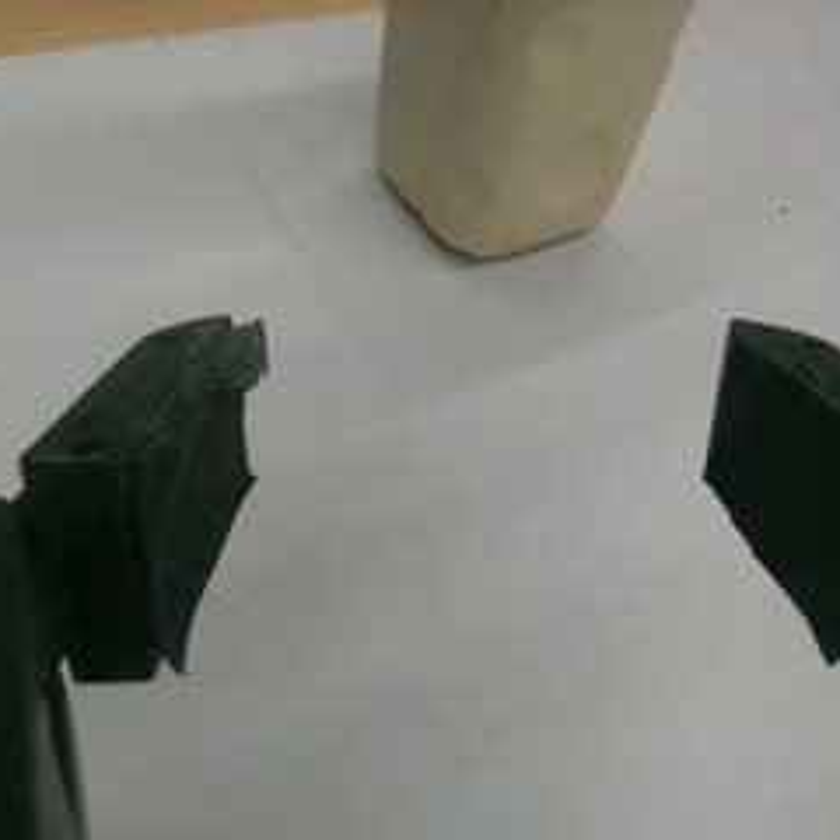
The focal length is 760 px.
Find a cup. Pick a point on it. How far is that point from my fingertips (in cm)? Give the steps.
Where the fingertips would meet: pixel (475, 387), depth ≈ 10.8 cm
Cup: pixel (523, 117), depth ≈ 23.6 cm
Ahead = object depth - fingertip depth = 23.6 - 10.8 = 12.8 cm
Right of the fingertips ≈ 2.1 cm
Down from the fingertips ≈ -9.0 cm
Straight-line distance = √(ahead² + right² + down²) = √(12.8² + 2.1² + (-9.0)²) = 15.8 cm
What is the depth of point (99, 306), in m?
0.251
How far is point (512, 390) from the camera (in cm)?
25.9
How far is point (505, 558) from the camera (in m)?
0.221
